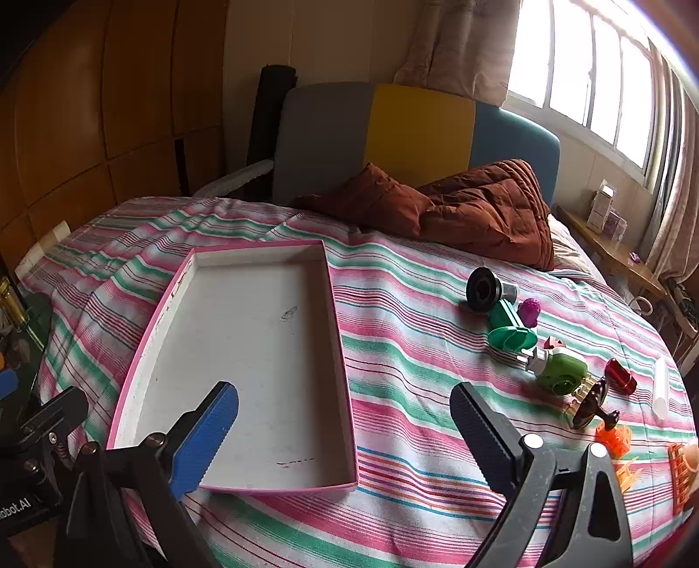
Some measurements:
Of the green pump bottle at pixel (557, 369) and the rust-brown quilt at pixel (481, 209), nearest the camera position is the green pump bottle.
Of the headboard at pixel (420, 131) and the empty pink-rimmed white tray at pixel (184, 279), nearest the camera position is the empty pink-rimmed white tray.
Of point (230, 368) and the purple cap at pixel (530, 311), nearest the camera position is point (230, 368).
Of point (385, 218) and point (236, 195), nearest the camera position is point (385, 218).
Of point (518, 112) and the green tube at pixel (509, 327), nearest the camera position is the green tube at pixel (509, 327).
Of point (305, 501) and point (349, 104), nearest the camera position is point (305, 501).
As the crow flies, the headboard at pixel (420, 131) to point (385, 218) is sixty-two centimetres.
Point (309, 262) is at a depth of thirty-six centimetres.
